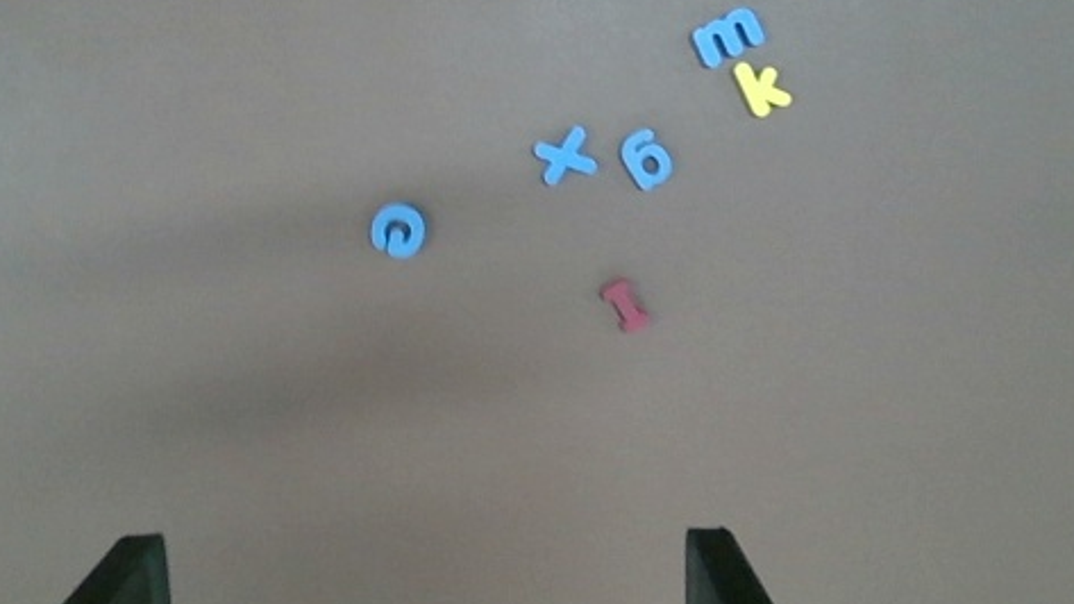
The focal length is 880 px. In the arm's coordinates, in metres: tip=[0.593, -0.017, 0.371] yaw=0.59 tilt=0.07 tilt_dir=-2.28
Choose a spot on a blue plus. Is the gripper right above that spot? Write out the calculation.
Blue plus: pixel (564, 157)
Spot straight below the gripper: (505, 240)
Error right in the picture: about 0.036 m
Error up in the picture: about 0.050 m
Picture right, in the arm's axes = (cos(yaw), sin(yaw)) = (cos(0.59), sin(0.59)) = (0.831, 0.556)
Picture up, in the arm's axes = (-sin(yaw), cos(yaw)) = (-0.556, 0.831)
Move = error right * picture right + error up * picture up = 0.036 * (0.831, 0.556) + 0.050 * (-0.556, 0.831) = (0.002, 0.062) m
New position = tip + move = (0.593, -0.017) + (0.002, 0.062) = (0.595, 0.045) m
Distance to move = sqrt(0.002^2 + 0.062^2) = 0.062 m
Lined up (within 0.02 m)? 0.062 >= 0.02, so no
